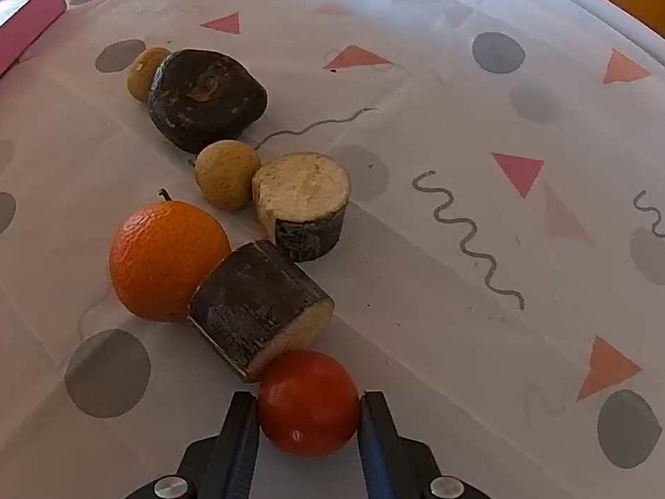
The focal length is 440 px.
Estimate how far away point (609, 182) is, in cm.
17.6
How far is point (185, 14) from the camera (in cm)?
23.3
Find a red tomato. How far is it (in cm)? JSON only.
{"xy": [310, 396], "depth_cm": 11.0}
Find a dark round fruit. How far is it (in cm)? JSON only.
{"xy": [207, 97], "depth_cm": 16.5}
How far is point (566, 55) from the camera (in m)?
0.192
